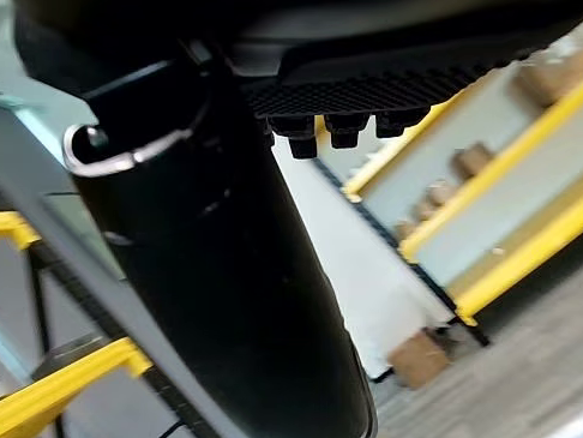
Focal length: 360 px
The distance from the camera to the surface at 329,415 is 8 centimetres.
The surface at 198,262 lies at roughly 6 centimetres from the camera.
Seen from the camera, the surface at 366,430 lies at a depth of 8 centimetres.
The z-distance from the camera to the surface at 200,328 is 6 centimetres.
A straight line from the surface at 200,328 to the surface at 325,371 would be 3 centimetres long.
